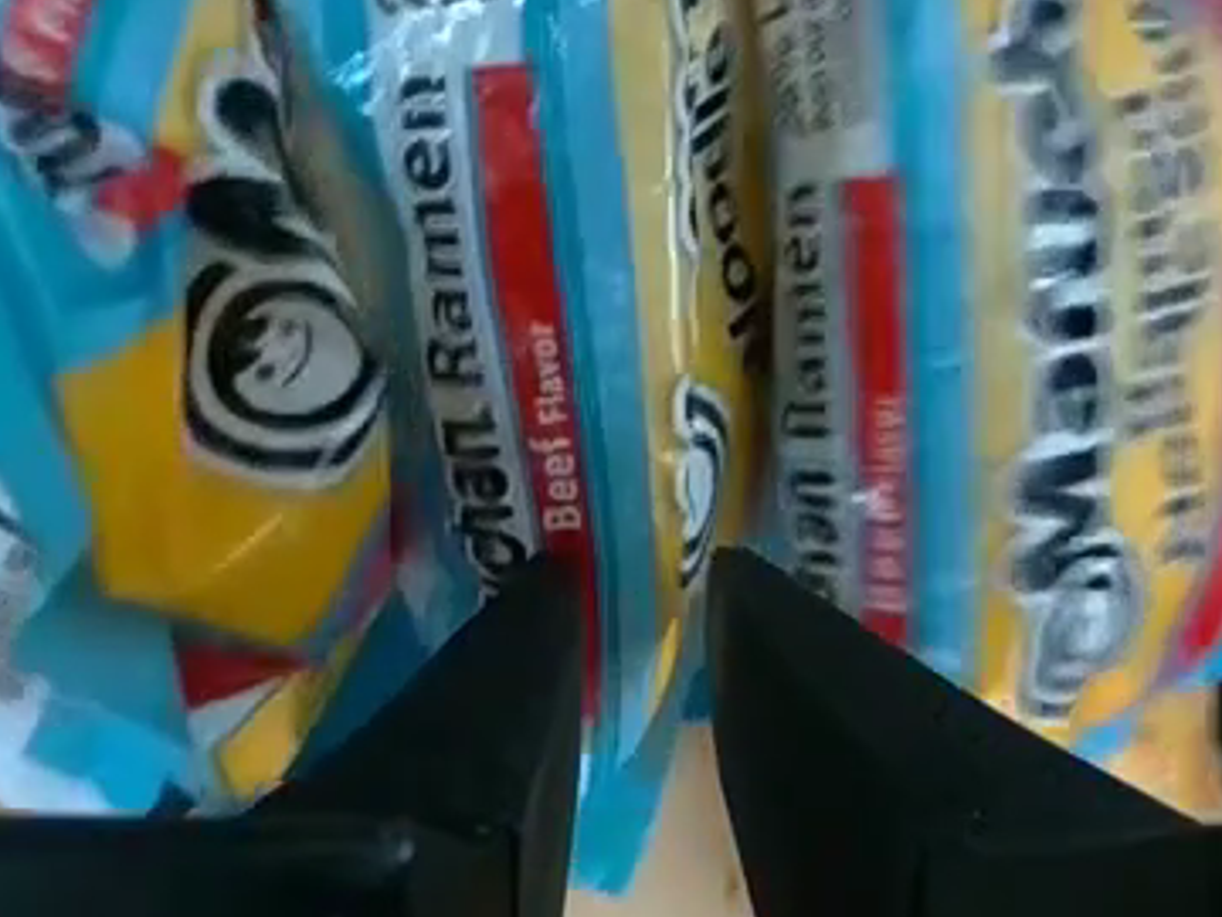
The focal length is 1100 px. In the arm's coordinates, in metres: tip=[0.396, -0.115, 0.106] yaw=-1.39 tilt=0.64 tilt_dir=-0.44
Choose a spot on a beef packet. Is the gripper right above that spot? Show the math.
Beef packet: at (290, 358)
Going straight down, the gripper lands at: (638, 591)
Gap right in the image ~ -0.037 m
Gap up in the image ~ 0.019 m
Image right, in the arm's axes = (cos(yaw), sin(yaw)) = (cos(-1.39), sin(-1.39)) = (0.180, -0.984)
Image up, in the arm's axes = (-sin(yaw), cos(yaw)) = (0.984, 0.180)
Move = gap right * image right + gap up * image up = -0.037 * (0.180, -0.984) + 0.019 * (0.984, 0.180) = (0.012, 0.040) m
Goal = tip + move = (0.396, -0.115) + (0.012, 0.040) = (0.408, -0.075) m
Distance to move = sqrt(0.012**2 + 0.040**2) = 0.042 m
Lined up (within 0.02 m)? 0.042 >= 0.02, so no
